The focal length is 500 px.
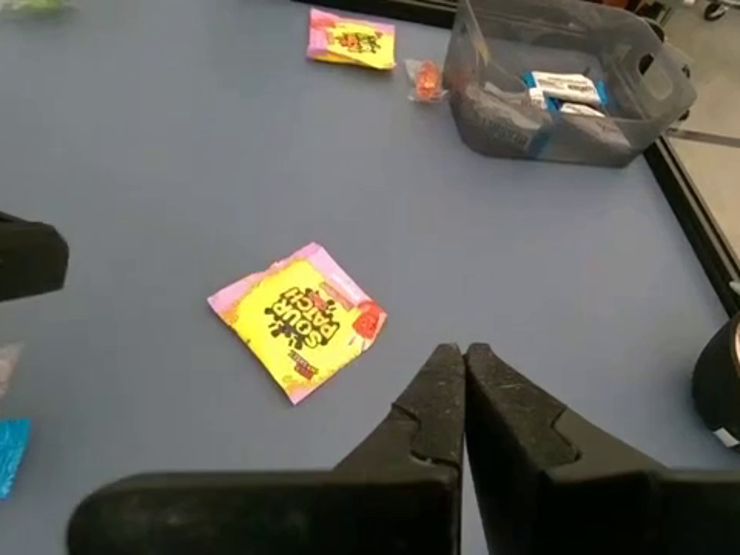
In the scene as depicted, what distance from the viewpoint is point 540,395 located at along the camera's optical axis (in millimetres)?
78

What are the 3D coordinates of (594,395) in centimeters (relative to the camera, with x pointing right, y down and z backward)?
(14.4, 7.6, -30.8)

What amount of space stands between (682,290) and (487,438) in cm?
38.1

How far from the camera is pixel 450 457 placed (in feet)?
0.197

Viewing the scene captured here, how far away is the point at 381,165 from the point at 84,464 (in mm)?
266

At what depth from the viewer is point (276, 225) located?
334 millimetres

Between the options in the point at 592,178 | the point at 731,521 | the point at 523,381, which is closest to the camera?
the point at 731,521

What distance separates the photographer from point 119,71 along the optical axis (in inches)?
15.14

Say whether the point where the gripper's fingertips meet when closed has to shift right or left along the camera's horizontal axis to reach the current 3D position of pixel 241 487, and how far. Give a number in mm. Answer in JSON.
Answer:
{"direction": "left", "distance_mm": 30}

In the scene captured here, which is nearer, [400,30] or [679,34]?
[400,30]

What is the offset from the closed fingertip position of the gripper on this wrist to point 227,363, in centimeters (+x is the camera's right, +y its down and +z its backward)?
(-9.7, 2.7, -16.9)

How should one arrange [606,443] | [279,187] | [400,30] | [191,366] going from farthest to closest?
[400,30] → [279,187] → [191,366] → [606,443]

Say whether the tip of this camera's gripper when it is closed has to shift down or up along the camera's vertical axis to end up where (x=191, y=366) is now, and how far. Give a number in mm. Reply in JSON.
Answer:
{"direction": "down", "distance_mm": 28}

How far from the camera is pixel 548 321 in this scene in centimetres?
33.3

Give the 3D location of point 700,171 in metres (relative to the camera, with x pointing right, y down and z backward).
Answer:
(1.406, -0.450, -1.993)

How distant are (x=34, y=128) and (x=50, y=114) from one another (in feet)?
0.051

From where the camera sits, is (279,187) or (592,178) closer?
(279,187)

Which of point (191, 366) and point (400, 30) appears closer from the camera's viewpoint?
point (191, 366)

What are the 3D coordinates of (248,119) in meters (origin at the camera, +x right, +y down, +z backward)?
(-0.090, -0.118, -0.384)

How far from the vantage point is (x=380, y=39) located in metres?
0.461

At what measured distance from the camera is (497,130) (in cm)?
40.4

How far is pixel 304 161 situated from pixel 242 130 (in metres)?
0.051

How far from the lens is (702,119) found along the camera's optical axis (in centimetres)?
223.8

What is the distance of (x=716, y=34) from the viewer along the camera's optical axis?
2804 mm

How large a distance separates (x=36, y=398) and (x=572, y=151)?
1.361 ft

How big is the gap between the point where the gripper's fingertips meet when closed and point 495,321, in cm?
22.7

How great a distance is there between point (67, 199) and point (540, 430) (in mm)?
328
